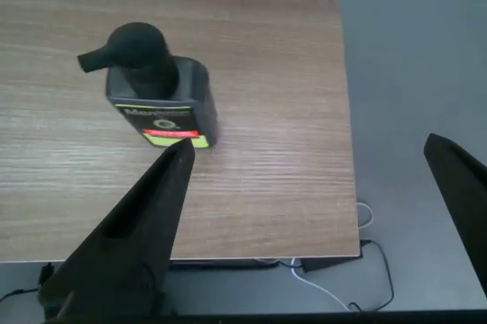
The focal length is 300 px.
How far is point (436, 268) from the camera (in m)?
0.975
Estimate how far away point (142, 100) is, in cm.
19.5
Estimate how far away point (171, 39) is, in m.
0.320
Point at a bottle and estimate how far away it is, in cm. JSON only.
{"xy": [158, 94], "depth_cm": 19.5}
